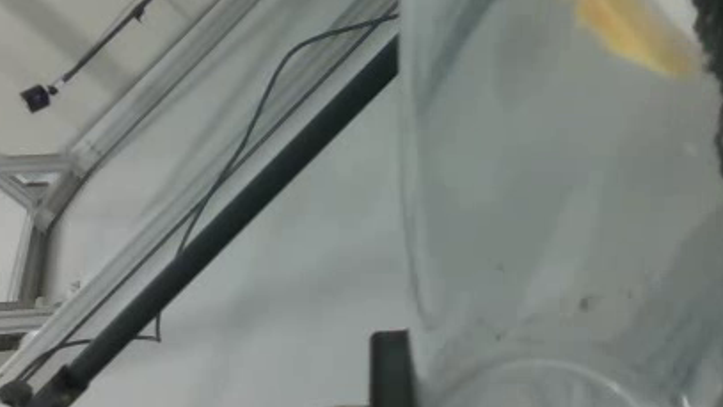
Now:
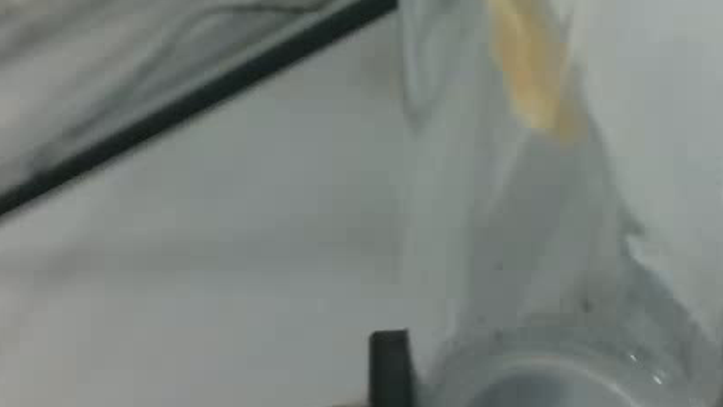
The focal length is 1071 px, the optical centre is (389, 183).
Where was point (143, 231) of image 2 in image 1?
[302, 260]
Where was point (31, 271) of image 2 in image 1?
[211, 323]
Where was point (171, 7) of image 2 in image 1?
[272, 35]
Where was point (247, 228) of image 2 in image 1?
[398, 232]
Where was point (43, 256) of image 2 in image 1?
[219, 307]
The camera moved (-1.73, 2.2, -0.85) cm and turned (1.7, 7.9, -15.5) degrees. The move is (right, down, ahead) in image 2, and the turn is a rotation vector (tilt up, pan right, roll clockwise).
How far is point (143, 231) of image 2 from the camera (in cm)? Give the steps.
Same point in image 1: (302, 260)
Lens distortion: small
Without the rotation = (302, 260) rotated by (-1.7, -7.9, 15.5) degrees = (130, 247)
Disparity in y = 247 - 231 = 16 px
Pixels from centre = 247 - 183 = 64 px
Depth = (focal length * move down - pixels from centre * move ahead) / disparity = (1071 * 2.2 - 64 * (-0.85)) / 16 = (2356.2 - (-54.4)) / 16 = 2410.6 / 16 = 150.7 cm
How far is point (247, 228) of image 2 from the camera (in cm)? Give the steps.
Same point in image 1: (398, 232)
Lens distortion: small
Without the rotation = (398, 232) rotated by (-1.7, -7.9, 15.5) degrees = (233, 245)
Disparity in y = 245 - 228 = 17 px
Pixels from centre = 245 - 183 = 62 px
Depth = (focal length * move down - pixels from centre * move ahead) / disparity = (1071 * 2.2 - 62 * (-0.85)) / 17 = (2356.2 - (-52.7)) / 17 = 2408.9 / 17 = 141.7 cm
